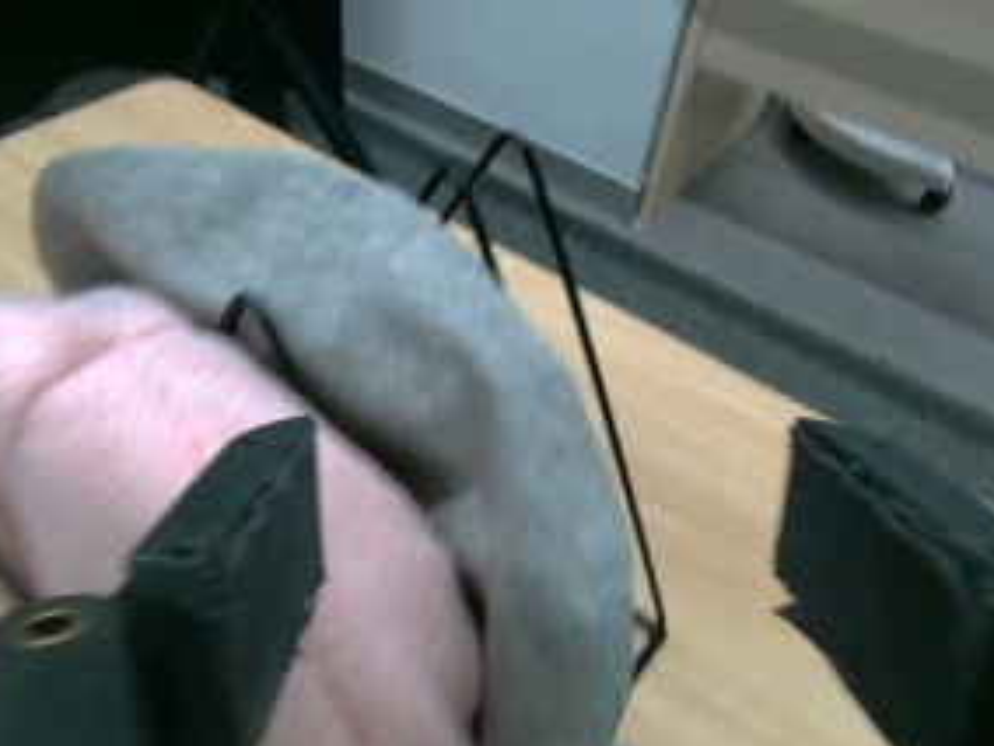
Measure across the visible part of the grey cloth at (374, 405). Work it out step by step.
Real size: about 15.5 cm
Edges: (169, 147), (619, 715)
Apparent size = sqrt((619 - 169)^2 + (715 - 147)^2) = 725 px
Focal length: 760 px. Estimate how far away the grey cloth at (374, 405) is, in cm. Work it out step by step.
Distance = focal length * real size / apparent size = 760 * 15.5 / 725 = 16.2 cm
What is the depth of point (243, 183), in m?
0.163
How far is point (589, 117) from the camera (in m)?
1.412
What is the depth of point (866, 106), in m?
1.146
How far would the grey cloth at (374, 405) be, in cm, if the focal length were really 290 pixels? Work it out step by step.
Distance = focal length * real size / apparent size = 290 * 15.5 / 725 = 6.2 cm
